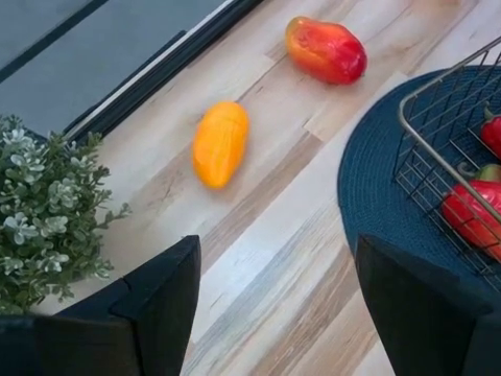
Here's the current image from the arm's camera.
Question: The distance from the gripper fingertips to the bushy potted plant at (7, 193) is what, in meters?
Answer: That's about 0.210 m.

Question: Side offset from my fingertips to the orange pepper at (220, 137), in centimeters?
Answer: 4.0 cm left or so.

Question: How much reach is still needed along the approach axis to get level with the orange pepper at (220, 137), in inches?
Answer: Around 11.0 in forward.

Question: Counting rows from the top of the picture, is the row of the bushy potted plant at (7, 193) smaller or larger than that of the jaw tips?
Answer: The row number is smaller for the bushy potted plant at (7, 193).

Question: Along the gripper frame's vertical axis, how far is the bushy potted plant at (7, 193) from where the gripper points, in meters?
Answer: Shift 0.024 m down.

